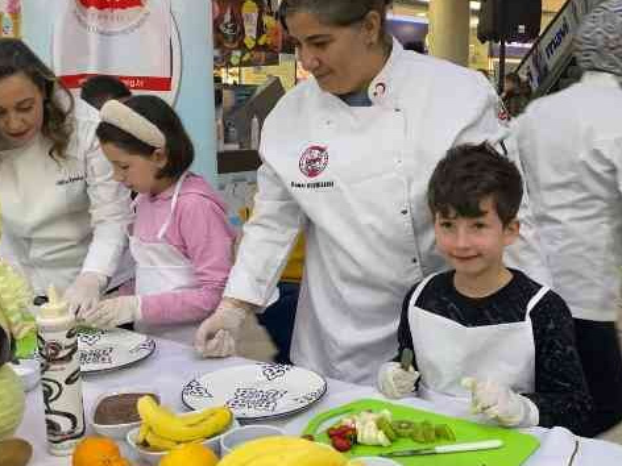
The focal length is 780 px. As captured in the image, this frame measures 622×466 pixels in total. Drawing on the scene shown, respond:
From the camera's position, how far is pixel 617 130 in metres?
1.97

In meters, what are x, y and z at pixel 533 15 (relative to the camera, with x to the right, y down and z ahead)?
(2.03, -1.99, 7.22)

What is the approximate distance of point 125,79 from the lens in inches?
119

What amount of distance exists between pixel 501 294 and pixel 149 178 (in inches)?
32.8

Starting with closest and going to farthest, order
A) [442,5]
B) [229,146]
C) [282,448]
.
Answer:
[282,448]
[229,146]
[442,5]

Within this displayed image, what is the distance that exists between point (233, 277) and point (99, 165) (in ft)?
1.65

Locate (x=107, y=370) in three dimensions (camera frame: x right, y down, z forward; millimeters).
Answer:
(-380, 257, 1445)

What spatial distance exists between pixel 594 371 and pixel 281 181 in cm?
94

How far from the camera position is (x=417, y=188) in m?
1.57

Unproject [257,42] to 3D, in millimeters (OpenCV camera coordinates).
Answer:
(-262, -935, 3831)

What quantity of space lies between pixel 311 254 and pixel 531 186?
2.47ft

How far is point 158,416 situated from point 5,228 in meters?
1.12

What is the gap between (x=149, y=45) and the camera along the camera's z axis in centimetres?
298

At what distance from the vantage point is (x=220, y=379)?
4.48 ft

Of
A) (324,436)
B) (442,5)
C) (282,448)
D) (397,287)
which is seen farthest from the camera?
(442,5)

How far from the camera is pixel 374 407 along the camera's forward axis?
1.23 meters

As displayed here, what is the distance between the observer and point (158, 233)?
1798 mm

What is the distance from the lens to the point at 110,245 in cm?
185

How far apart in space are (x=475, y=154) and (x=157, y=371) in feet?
2.35

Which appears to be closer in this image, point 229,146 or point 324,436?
point 324,436

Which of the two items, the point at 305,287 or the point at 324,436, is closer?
the point at 324,436

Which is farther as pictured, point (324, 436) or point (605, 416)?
point (605, 416)

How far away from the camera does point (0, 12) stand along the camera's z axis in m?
3.05
